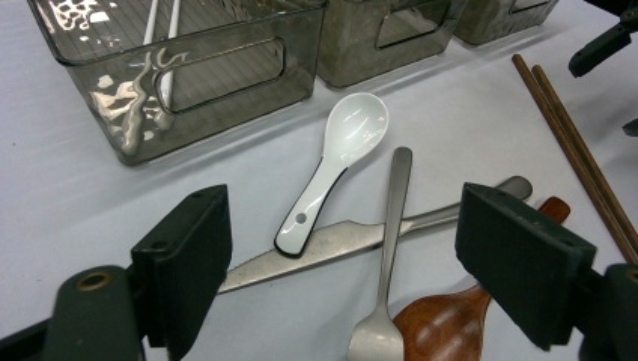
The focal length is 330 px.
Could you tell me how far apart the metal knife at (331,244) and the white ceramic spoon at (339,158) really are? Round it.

2 inches

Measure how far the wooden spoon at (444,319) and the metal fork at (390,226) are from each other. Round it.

2 inches

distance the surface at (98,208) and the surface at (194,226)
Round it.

6 inches

